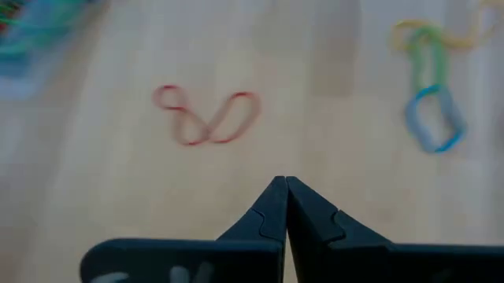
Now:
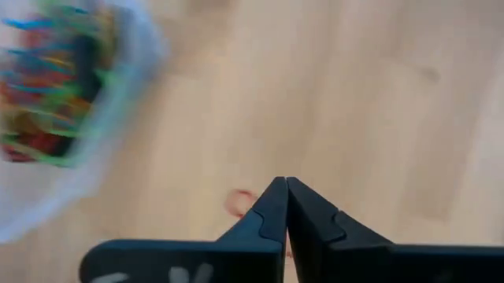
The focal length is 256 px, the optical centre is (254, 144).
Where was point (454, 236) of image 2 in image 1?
[358, 108]
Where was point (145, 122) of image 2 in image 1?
[87, 37]
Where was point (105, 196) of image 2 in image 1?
[44, 100]
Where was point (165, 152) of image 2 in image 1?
[102, 59]
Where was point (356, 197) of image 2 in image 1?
[267, 82]
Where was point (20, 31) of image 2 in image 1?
out of view
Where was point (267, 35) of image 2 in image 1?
out of view
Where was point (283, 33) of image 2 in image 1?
out of view
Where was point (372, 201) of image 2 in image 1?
[281, 84]
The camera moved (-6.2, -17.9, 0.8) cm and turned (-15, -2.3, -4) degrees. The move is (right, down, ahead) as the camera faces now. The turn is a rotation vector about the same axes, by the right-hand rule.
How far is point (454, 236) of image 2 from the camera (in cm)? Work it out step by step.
Same point in image 1: (358, 108)
Lens distortion: small
Corrected for the turn = (358, 108) rotated by (15, 2.3, 4) degrees = (383, 43)
Parallax in y = 43 - 236 = -193 px
Pixels from centre = 43 - 144 = -101 px
Depth = (focal length * move down - pixels from centre * move ahead) / parallax = (256 * (-17.9) - (-101) * 0.8) / (-193) = (-4582.4 - (-80.8)) / (-193) = -4501.6 / (-193) = 23.3 cm
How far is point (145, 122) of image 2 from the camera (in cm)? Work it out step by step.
Same point in image 1: (87, 37)
Lens distortion: small
Corrected for the turn = (87, 37) rotated by (15, 2.3, 4) degrees = (86, -63)
Parallax in y = -63 - 122 = -185 px
Pixels from centre = -63 - 144 = -207 px
Depth = (focal length * move down - pixels from centre * move ahead) / parallax = (256 * (-17.9) - (-207) * 0.8) / (-185) = (-4582.4 - (-165.6)) / (-185) = -4416.8 / (-185) = 23.9 cm
